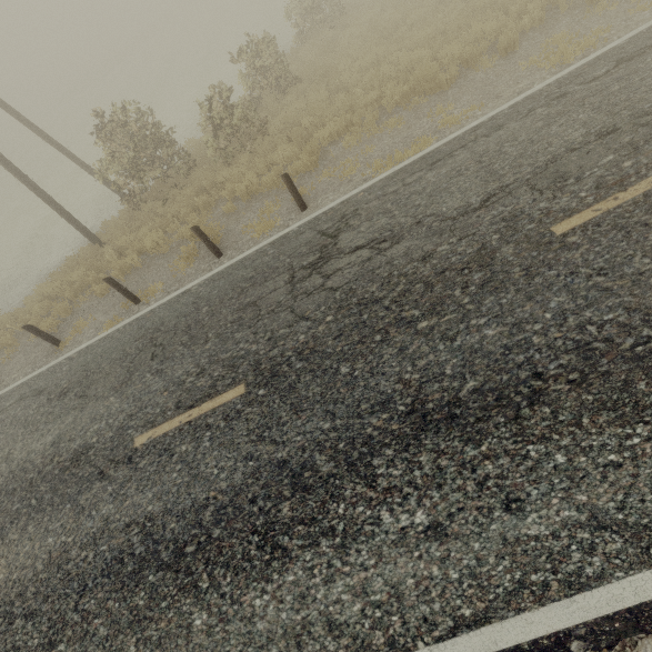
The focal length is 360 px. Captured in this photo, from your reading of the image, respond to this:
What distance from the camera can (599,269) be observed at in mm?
4449

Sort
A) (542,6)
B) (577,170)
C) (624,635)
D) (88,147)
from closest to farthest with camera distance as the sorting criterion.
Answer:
(624,635) → (577,170) → (542,6) → (88,147)

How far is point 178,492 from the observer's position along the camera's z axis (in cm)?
526

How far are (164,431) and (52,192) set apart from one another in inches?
983

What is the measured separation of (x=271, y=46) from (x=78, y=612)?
51.0 feet

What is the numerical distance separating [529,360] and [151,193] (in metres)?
13.1

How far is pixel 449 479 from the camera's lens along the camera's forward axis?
3947 mm

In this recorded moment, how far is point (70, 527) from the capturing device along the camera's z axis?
576cm

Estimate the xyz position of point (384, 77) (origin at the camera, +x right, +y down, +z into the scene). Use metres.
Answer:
(1.69, -7.12, 9.93)

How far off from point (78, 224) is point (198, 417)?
32.8 feet

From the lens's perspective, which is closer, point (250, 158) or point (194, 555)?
point (194, 555)

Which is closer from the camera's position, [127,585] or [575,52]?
[127,585]

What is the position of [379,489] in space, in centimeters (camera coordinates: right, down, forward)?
(62, 188, 418)

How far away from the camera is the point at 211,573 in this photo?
4467mm

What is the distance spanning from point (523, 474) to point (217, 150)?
12033 millimetres

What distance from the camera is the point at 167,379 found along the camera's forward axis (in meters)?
6.74

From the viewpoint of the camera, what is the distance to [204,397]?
607cm

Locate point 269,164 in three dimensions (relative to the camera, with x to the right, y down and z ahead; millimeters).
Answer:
(-1646, -4707, 10206)

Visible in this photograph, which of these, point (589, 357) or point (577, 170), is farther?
point (577, 170)

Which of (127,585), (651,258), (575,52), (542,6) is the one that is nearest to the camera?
(651,258)

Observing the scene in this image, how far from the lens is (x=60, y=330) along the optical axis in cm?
1036

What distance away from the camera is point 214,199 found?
11.2 metres
